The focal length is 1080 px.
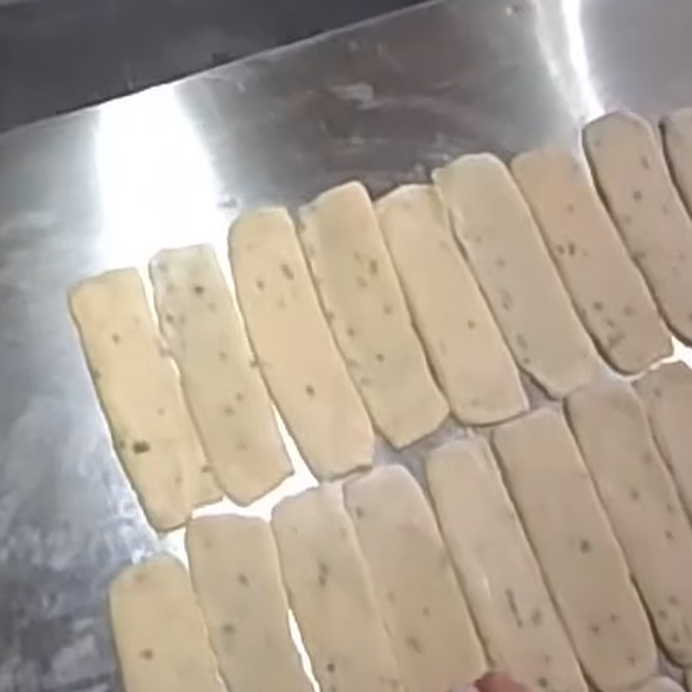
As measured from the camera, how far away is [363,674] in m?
0.705

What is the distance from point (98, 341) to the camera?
2.542ft

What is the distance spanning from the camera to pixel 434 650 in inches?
28.20

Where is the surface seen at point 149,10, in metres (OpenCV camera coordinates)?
(-0.318, -0.543, 1.753)

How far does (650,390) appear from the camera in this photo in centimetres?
78.6

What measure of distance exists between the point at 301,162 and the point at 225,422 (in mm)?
220

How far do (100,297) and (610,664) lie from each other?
436mm

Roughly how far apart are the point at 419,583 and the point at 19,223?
0.396 metres

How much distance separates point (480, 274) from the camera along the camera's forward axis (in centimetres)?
81.5

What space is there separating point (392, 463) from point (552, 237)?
0.712ft

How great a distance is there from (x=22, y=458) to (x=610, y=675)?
42.5 cm

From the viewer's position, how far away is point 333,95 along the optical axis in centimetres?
87.1

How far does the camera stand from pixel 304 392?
0.774 m

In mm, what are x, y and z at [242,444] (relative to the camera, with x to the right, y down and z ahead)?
(-73, 69, 760)

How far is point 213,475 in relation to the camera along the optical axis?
0.752 meters

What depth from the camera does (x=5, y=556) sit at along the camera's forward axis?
0.732 metres

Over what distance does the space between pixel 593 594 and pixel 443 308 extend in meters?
0.230

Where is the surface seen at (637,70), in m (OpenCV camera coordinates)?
(0.247, -0.234, 0.915)
